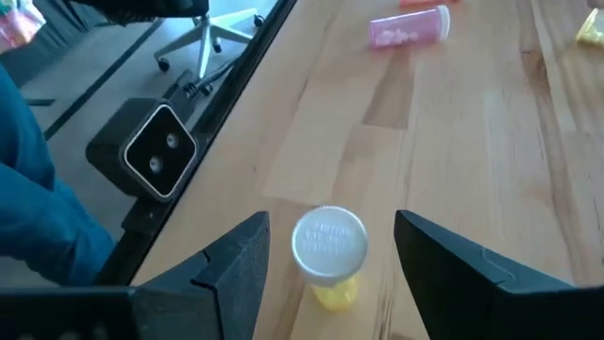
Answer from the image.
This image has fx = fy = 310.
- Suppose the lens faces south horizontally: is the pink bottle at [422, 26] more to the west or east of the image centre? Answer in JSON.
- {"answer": "west"}
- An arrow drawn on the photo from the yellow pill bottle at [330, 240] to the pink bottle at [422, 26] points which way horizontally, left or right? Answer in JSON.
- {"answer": "right"}
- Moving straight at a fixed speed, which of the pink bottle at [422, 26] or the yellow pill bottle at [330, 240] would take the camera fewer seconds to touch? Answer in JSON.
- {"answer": "the yellow pill bottle"}
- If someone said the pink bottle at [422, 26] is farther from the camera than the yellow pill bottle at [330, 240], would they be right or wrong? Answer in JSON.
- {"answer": "right"}
